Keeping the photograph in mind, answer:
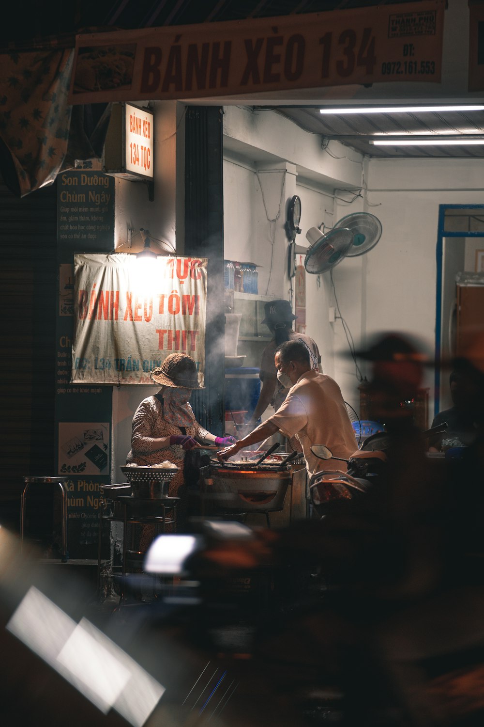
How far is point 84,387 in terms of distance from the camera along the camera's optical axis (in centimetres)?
733

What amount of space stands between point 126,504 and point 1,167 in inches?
98.9

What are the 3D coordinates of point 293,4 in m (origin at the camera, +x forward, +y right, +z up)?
(5.02, 0.30, 2.10)

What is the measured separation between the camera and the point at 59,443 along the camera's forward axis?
734 centimetres

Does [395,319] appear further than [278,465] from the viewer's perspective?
Yes

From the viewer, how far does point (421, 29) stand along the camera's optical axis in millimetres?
4762

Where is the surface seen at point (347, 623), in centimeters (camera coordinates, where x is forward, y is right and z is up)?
(338, 42, -102)

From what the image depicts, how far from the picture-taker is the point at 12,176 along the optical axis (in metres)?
5.76

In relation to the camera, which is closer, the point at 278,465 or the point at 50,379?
the point at 278,465

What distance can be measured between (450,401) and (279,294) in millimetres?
3089

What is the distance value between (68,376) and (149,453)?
1195mm

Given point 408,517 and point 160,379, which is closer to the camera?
point 408,517

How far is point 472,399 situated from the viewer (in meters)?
4.71

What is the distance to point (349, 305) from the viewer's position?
45.6 feet

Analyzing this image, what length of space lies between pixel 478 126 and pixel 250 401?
4.46 metres

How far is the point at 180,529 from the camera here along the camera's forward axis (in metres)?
6.66

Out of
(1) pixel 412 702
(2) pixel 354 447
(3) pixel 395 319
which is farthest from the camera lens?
(3) pixel 395 319

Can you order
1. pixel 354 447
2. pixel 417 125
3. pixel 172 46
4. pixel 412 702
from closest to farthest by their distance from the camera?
1. pixel 412 702
2. pixel 172 46
3. pixel 354 447
4. pixel 417 125

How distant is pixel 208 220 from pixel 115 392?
5.66ft

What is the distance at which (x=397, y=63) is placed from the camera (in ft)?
15.7

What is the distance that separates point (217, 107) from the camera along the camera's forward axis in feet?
25.1

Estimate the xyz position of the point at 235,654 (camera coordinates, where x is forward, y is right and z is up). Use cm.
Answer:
(358, -3, -121)

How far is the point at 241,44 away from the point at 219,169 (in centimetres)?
259
